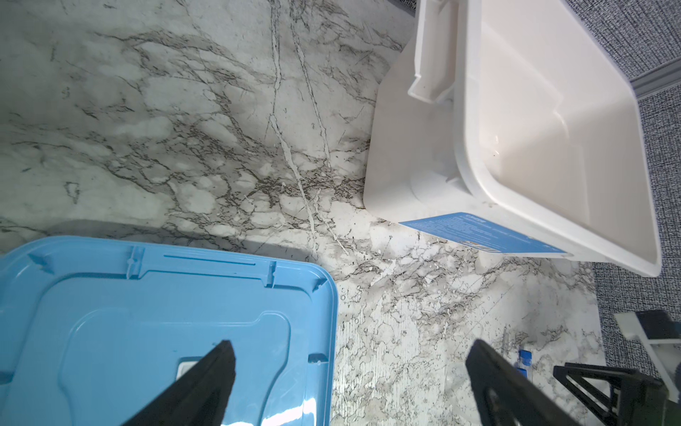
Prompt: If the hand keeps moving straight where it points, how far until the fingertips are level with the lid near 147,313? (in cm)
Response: 8 centimetres

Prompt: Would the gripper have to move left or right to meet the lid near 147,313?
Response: left

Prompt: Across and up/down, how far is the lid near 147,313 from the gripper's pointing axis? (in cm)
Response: 16 centimetres left; 6 centimetres down

